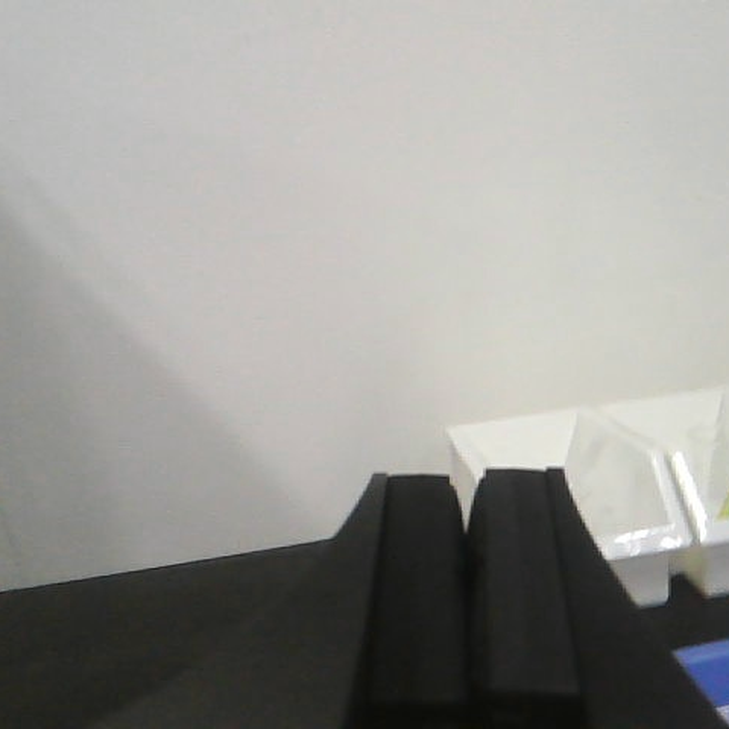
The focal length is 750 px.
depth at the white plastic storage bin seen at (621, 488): 657 mm
